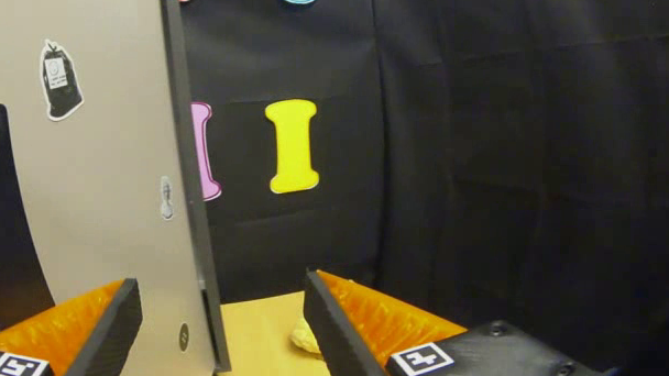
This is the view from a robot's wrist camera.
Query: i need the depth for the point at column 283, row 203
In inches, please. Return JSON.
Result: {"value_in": 12.2}
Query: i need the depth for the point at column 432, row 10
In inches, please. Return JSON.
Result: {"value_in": 10.3}
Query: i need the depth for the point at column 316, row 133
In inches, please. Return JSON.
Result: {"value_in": 12.1}
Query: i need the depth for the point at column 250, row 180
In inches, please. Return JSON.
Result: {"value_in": 11.5}
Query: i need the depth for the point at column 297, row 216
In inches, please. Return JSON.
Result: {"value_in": 12.5}
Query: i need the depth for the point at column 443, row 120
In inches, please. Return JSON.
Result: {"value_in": 11.1}
